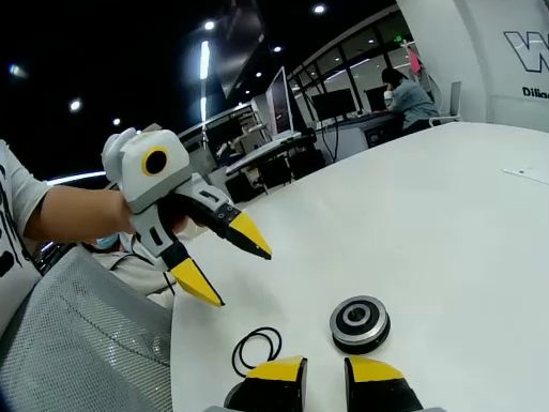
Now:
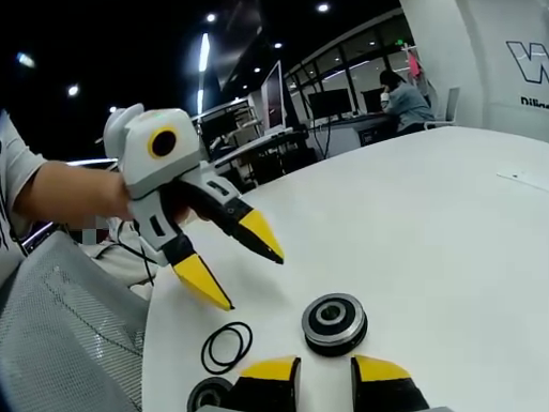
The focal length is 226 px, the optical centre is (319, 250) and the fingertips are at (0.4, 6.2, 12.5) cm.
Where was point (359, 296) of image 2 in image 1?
[380, 298]
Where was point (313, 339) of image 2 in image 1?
[340, 339]
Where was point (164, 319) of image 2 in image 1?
[189, 326]
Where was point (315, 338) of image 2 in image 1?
[342, 338]
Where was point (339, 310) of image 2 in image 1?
[364, 312]
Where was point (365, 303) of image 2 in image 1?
[386, 304]
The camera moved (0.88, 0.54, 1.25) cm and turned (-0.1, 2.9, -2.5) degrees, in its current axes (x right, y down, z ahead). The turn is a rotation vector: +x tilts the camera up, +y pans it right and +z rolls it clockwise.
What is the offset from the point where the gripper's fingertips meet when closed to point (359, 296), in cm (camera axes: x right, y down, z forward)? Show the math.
Match in image 1: (380, 298)
Lens distortion: small
Without the rotation = (380, 298) rotated by (0.1, -2.9, 2.5) degrees = (366, 299)
Disparity in x = 366 - 359 = 7 px, too small to triangulate
Depth ~ 17.4 cm
Right of the camera ~ 3.1 cm
Down from the camera ~ 3.7 cm
From the fingertips = (right, down, depth) - fingertips = (3.1, 3.7, 17.4) - (0.4, 6.2, 12.5) = (2.7, -2.5, 4.9) cm
Between the fingers? no
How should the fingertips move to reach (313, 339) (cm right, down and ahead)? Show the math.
Match in image 1: (340, 339)
Lens distortion: too large to triangulate
Depth ~ 13.4 cm
Right of the camera ~ -0.4 cm
Down from the camera ~ 5.6 cm
From the fingertips = (right, down, depth) - fingertips = (-0.4, 5.6, 13.4) - (0.4, 6.2, 12.5) = (-0.8, -0.6, 0.9) cm
Between the fingers? maybe
